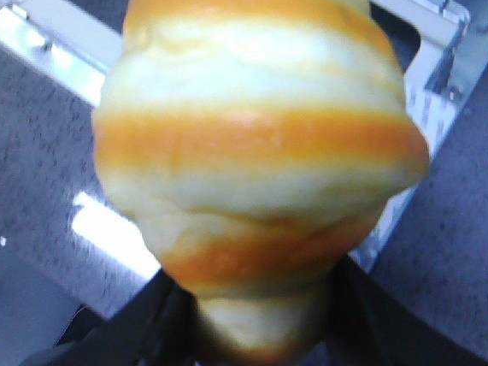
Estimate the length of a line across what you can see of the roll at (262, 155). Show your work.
Real size ~ 6.8 cm
Endpoints: (124, 214), (404, 96)
Size in pixels = sqrt((404 - 124)**2 + (214 - 96)**2) = 304 px
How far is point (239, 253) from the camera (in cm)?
8.5
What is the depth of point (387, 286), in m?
0.236
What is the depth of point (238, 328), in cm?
9.5
